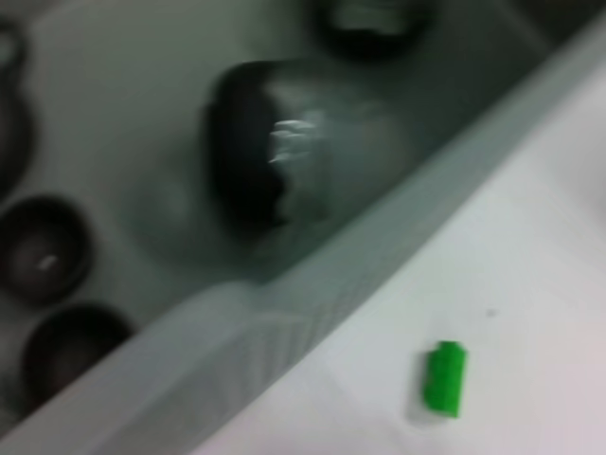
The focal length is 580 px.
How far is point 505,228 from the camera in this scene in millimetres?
310

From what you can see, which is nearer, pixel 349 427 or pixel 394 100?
pixel 349 427

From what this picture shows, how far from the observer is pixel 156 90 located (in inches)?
12.84

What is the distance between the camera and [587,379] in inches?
11.04

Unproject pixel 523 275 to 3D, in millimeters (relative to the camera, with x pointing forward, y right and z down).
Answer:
(300, 117, 23)

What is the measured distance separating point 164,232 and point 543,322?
0.195 m

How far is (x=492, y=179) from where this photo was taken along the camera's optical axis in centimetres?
32.2

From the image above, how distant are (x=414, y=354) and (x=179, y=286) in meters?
0.119

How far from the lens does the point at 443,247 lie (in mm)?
304

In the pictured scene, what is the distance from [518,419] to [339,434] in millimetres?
84

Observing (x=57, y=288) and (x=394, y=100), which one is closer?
(x=57, y=288)

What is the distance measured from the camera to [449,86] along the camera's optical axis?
335 millimetres

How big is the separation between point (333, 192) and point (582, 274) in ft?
0.445

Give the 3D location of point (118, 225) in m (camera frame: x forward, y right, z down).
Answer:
(0.293, -0.090, -0.003)

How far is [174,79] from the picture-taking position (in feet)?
1.082

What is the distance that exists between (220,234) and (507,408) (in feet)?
0.528

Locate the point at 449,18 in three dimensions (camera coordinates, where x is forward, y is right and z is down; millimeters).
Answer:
(353, 92, -130)

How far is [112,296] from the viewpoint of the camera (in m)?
0.278

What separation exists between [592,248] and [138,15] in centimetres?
28.8

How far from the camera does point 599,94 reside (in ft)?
1.141

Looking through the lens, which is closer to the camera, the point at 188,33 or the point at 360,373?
the point at 360,373
